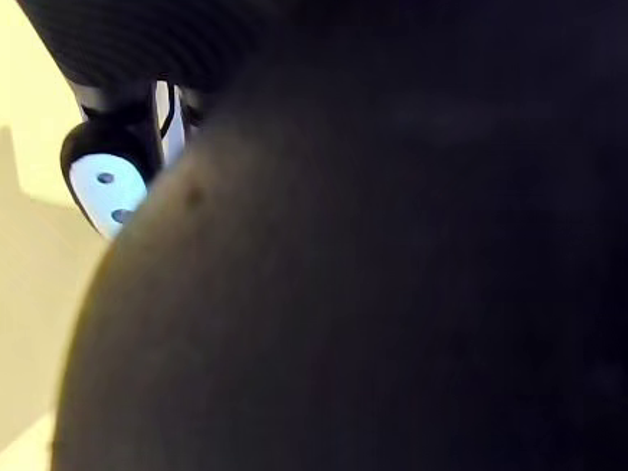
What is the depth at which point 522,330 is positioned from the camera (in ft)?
0.147

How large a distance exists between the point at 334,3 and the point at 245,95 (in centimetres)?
1.8

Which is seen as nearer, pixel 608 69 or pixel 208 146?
pixel 608 69

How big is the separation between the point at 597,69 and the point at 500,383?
3.4 centimetres

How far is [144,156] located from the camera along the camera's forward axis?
0.103 metres

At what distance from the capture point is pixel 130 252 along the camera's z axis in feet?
0.254

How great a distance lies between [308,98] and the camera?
65mm

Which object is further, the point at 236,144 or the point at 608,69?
the point at 236,144

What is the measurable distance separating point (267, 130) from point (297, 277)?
2.4cm

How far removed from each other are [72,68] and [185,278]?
0.046m

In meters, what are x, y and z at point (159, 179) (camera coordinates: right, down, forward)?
(-0.030, -0.011, 0.088)

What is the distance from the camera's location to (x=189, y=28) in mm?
75

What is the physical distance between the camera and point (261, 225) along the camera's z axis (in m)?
0.064

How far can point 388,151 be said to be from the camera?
0.056m

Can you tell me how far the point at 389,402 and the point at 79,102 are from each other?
88mm

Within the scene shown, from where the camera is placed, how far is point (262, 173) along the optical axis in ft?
0.217

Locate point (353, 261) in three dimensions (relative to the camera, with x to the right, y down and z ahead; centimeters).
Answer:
(0.5, 0.3, 5.4)

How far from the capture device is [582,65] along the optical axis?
0.049 m

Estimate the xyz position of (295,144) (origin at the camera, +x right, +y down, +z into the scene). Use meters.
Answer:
(-0.003, -0.013, 0.064)

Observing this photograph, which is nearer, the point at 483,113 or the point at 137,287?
the point at 483,113
